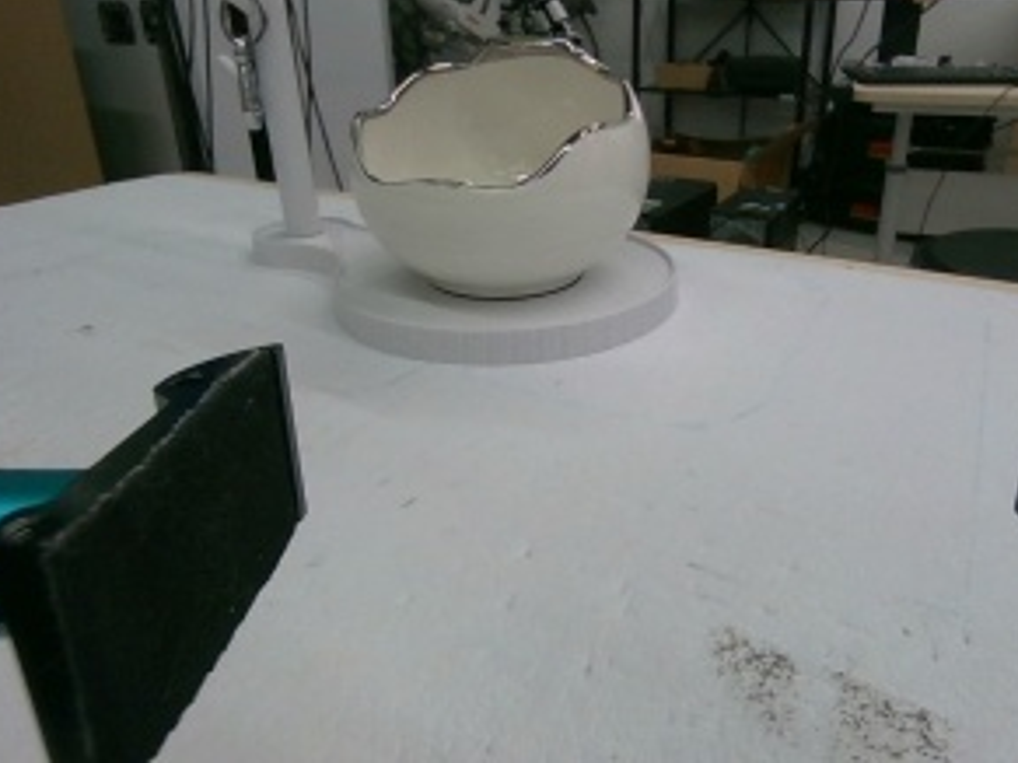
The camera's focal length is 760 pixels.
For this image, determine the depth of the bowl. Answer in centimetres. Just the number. 38.8
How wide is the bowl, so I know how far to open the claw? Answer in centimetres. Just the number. 12.3
